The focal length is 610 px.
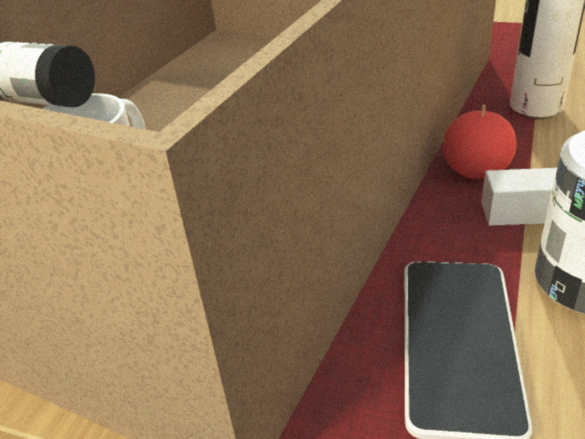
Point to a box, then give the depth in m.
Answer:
(517, 196), 0.477 m

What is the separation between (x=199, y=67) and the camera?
2.590 ft

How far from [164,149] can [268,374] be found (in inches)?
6.46

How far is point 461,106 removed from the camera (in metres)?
0.650

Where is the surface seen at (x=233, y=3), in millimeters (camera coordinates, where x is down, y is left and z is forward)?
(-303, 83, 851)

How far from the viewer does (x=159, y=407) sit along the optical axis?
0.321m

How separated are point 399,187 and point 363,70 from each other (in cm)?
15.5

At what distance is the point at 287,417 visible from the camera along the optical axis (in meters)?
0.365

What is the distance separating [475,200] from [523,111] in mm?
157

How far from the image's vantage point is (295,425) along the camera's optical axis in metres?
0.365

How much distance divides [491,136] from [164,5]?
1.544 ft

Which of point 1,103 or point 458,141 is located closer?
point 1,103

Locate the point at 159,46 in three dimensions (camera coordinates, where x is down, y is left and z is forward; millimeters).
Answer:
(-224, 172, 785)

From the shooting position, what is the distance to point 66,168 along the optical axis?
231 millimetres

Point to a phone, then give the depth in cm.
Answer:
(462, 355), 38.6 cm

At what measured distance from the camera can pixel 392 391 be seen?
1.242 feet

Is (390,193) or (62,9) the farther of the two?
(62,9)

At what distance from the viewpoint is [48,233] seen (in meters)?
0.266
